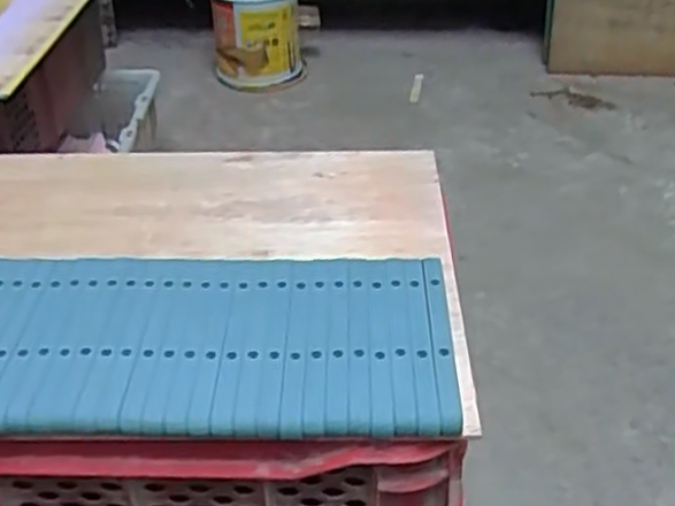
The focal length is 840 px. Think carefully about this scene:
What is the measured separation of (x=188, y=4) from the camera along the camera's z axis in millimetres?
1840

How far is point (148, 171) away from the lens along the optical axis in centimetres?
86.3

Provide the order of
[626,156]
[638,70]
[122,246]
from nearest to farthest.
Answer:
[122,246], [626,156], [638,70]

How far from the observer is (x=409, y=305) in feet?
2.193

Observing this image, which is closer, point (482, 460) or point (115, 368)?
point (115, 368)

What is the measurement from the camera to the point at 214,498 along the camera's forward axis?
629mm

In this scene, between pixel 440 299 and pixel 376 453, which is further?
pixel 440 299

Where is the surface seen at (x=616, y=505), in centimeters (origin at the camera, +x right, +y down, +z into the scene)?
(29.9, 27.0, 89.9)

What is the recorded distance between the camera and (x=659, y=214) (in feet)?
4.554

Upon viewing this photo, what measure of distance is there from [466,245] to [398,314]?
657mm

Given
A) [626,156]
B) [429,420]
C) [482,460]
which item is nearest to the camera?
[429,420]

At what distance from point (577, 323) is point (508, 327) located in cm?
9.5

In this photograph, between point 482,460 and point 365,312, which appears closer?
point 365,312

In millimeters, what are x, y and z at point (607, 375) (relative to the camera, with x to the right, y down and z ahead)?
(339, 154, 1056)

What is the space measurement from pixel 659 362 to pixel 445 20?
1.125m

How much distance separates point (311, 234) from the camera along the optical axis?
77.9 cm

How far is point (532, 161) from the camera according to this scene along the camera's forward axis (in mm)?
1521

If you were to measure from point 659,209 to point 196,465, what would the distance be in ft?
3.428

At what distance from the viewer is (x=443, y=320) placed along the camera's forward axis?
0.662 meters

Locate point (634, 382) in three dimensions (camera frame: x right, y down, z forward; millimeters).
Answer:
(372, 162, 1052)

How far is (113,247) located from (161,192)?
0.262 ft

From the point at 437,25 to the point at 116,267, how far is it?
1444 mm

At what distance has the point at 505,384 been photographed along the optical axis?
1039 mm
